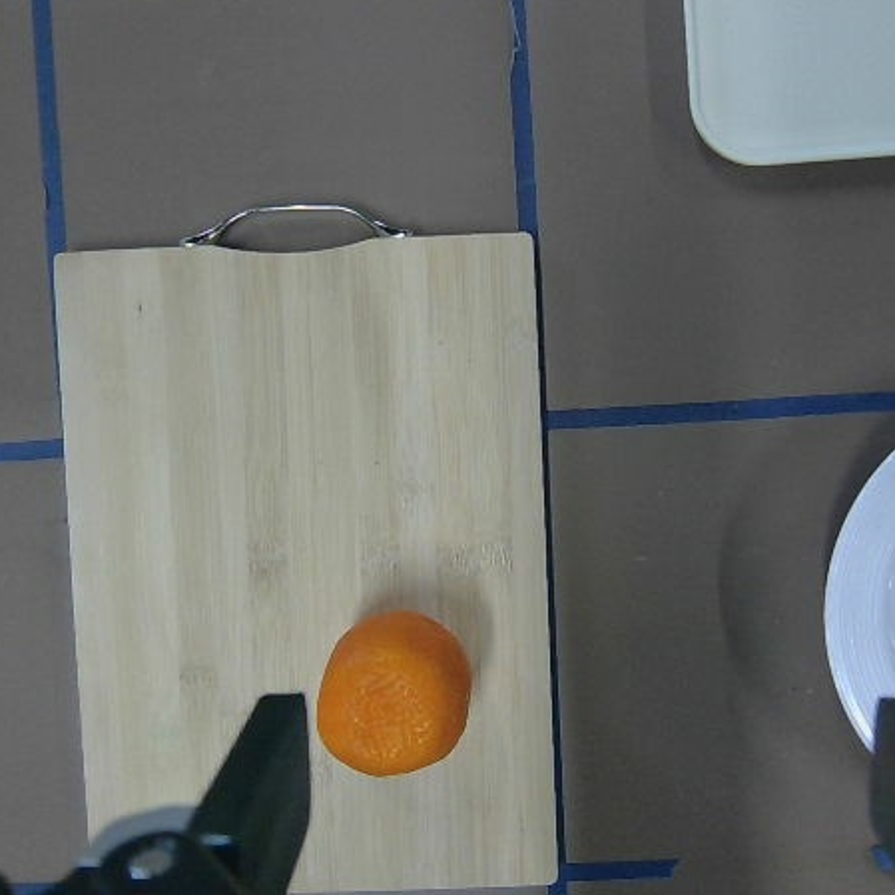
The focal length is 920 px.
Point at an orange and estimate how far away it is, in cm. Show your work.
Position in the image: (395, 686)
Edges: (394, 610), (394, 774)
Apparent size = 774 - 610 = 164 px
Real size ~ 7.3 cm
Depth = focal length * real size / apparent size = 920 * 7.3 / 164 = 41.0 cm
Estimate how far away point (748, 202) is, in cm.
46.5
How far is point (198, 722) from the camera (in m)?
0.476
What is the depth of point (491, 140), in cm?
46.5
